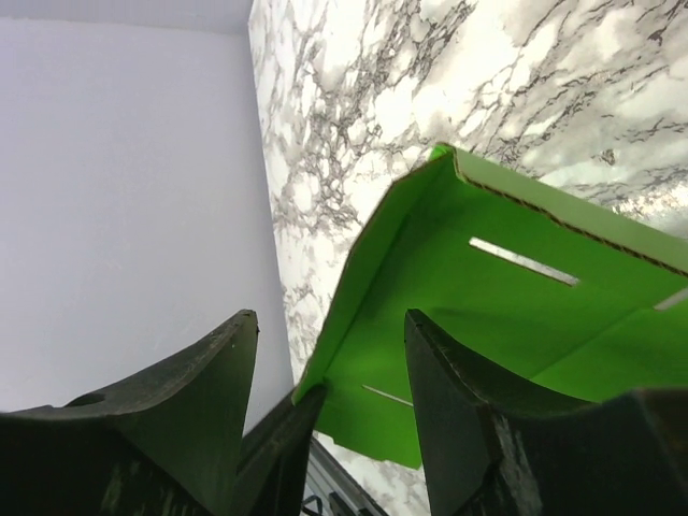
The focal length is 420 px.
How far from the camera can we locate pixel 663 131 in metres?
0.147

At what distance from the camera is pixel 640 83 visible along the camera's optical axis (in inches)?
6.00

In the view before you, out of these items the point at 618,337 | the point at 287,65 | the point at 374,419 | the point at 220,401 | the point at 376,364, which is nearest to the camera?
the point at 220,401

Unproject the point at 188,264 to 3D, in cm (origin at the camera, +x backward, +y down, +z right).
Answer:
(-70.9, 0.8, -26.6)

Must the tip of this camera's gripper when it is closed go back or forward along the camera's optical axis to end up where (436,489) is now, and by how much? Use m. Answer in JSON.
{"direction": "back", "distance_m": 0.049}

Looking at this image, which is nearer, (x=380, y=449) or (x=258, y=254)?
(x=380, y=449)

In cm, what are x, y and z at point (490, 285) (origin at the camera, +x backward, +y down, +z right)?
(-14.4, 0.9, 4.9)

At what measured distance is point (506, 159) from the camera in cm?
21.7

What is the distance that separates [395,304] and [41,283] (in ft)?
2.184

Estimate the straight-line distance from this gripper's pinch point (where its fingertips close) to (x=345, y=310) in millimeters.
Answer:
24

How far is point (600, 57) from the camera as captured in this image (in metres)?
0.165

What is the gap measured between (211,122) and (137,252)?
25.9 centimetres

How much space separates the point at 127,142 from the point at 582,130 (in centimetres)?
70.4

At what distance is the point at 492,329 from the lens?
0.156 metres

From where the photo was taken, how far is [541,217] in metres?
0.117

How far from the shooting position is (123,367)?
65.9 cm

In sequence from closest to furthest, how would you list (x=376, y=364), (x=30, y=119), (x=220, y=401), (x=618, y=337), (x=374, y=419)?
(x=220, y=401) < (x=618, y=337) < (x=376, y=364) < (x=374, y=419) < (x=30, y=119)

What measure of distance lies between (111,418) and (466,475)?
5.9 cm

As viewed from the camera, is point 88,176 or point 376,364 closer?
point 376,364

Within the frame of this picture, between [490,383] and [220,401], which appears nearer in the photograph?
[490,383]

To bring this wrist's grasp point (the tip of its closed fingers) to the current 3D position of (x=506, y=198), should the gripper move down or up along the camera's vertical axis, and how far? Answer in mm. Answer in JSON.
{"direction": "up", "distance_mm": 37}

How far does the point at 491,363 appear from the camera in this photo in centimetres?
9.3

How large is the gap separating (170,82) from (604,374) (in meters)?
0.779

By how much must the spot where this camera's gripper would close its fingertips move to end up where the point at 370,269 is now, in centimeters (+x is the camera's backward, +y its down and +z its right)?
(-0.5, -1.6, 1.5)

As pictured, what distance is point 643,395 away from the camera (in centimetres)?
3.5

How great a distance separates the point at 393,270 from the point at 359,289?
0.057 ft

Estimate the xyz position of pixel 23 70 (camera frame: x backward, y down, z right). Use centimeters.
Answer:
(-64.4, -29.3, -49.9)
